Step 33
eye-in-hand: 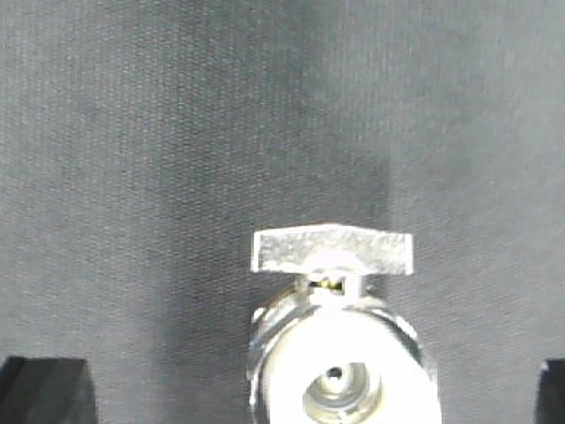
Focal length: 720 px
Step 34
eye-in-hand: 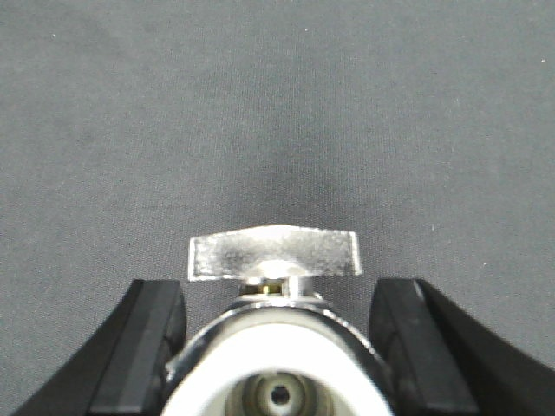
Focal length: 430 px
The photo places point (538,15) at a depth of 45.3cm.
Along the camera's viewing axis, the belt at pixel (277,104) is 41.8cm out.
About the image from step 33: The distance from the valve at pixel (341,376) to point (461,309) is 9.8cm.
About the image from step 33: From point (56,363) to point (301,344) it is 8.5cm.
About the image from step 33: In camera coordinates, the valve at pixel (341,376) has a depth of 19.4cm.
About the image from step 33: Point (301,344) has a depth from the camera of 18.3cm.
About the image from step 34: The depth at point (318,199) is 38.0cm.
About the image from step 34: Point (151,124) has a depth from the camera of 40.5cm.
